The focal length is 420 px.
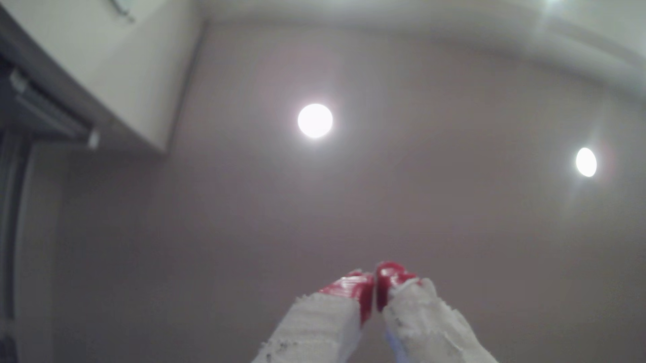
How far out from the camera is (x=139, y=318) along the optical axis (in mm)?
612

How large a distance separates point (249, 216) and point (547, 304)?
0.547m

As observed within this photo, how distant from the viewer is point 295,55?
69.3 cm

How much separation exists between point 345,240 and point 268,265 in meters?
0.127

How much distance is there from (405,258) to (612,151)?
0.521 metres

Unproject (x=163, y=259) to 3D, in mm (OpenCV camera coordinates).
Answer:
(-292, 117, 629)

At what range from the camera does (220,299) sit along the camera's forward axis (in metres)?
0.625

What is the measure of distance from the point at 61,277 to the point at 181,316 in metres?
0.282

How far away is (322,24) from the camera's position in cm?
70.4

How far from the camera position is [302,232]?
64.7 centimetres

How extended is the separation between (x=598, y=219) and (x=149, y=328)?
34.10 inches

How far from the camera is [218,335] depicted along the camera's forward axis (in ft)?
2.022

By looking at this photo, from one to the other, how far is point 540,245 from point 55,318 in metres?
0.952

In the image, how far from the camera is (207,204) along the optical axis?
646mm

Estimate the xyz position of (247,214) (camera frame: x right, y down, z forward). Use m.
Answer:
(-0.145, 0.039, 0.647)

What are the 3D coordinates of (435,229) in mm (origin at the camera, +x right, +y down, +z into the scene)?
(155, 63, 657)

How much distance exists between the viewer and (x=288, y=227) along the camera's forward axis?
0.647 metres

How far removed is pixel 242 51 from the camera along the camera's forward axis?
0.689 metres
